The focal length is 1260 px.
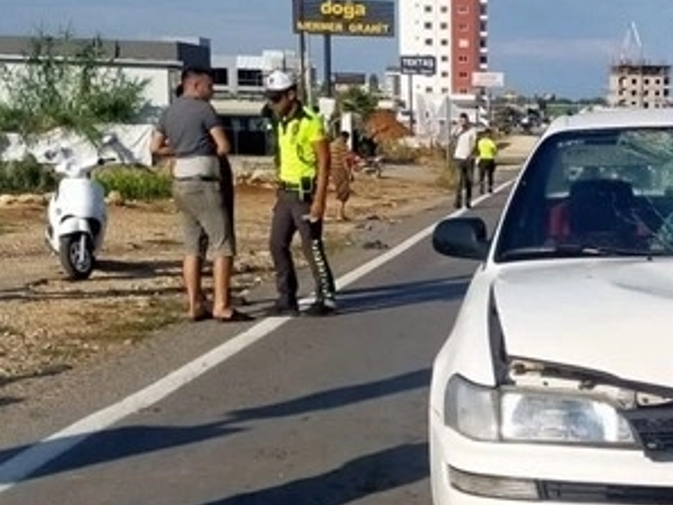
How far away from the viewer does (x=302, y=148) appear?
10407mm

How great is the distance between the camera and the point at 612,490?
11.2ft

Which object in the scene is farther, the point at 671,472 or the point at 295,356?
the point at 295,356

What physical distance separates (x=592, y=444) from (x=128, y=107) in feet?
142

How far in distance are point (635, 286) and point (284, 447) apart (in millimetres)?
2666

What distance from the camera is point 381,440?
639 cm

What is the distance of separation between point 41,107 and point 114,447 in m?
37.2

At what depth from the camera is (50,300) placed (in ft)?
37.7

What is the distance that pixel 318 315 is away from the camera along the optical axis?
1056 cm

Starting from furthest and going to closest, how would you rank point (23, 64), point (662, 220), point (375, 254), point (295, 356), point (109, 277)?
point (23, 64), point (375, 254), point (109, 277), point (295, 356), point (662, 220)

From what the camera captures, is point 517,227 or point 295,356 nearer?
point 517,227

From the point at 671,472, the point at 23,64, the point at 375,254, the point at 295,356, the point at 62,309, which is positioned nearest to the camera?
the point at 671,472

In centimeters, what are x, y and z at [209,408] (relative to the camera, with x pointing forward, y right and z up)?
(716, -69, -86)

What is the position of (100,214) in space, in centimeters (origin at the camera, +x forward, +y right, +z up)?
(1301, -228, 37)

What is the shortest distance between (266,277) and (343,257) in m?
2.58

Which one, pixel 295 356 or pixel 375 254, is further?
pixel 375 254

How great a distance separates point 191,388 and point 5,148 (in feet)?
103

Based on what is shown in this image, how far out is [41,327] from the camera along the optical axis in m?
10.1

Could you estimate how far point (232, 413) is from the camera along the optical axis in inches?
277

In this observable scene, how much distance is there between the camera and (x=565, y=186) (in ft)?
16.6

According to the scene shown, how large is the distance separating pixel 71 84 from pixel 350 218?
74.6ft

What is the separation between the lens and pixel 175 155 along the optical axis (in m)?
9.84

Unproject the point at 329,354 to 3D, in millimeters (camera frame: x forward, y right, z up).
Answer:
(8793, -38, -702)
